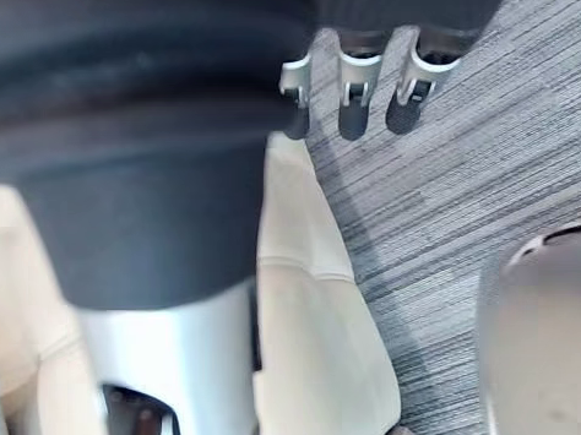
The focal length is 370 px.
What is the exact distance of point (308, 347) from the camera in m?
0.353

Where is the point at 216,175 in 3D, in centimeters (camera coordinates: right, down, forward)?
(-1.0, -0.5, 4.8)

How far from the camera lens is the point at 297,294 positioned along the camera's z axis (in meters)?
0.379

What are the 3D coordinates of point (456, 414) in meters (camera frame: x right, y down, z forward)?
(0.253, 0.300, 0.557)

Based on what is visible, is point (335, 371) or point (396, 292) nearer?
point (335, 371)

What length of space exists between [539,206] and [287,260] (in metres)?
0.428

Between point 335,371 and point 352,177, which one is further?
point 352,177

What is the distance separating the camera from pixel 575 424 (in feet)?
0.287

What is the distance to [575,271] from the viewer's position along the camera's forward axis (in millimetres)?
124

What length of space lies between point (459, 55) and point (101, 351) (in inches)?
4.81

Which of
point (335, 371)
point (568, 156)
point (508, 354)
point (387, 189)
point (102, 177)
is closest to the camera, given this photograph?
point (102, 177)

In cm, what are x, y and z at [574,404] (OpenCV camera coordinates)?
(7.1, 4.7, 9.1)

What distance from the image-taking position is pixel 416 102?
0.504ft

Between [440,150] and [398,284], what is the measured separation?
251 mm

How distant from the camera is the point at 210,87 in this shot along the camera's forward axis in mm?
46

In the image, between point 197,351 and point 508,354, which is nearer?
point 197,351

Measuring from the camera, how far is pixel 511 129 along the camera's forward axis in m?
0.609

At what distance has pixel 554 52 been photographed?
0.602 metres

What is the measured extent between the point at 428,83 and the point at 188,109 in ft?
0.393

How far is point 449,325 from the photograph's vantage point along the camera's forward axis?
589mm

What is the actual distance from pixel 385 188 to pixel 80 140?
68.3 cm

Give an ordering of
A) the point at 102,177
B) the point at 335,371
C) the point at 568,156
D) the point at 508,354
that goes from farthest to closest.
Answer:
the point at 568,156, the point at 335,371, the point at 508,354, the point at 102,177

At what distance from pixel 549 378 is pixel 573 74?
67.0 centimetres
